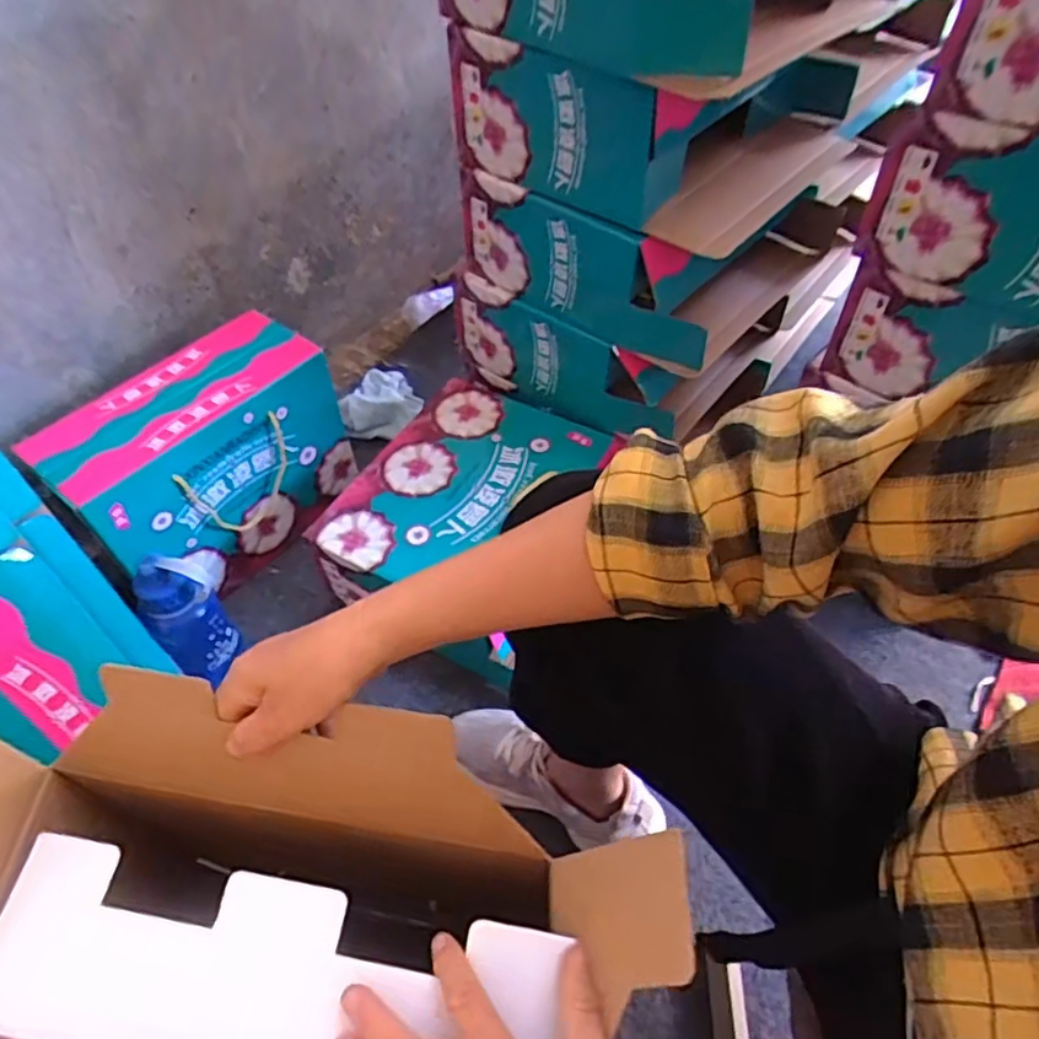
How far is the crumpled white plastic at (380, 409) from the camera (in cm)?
117.4
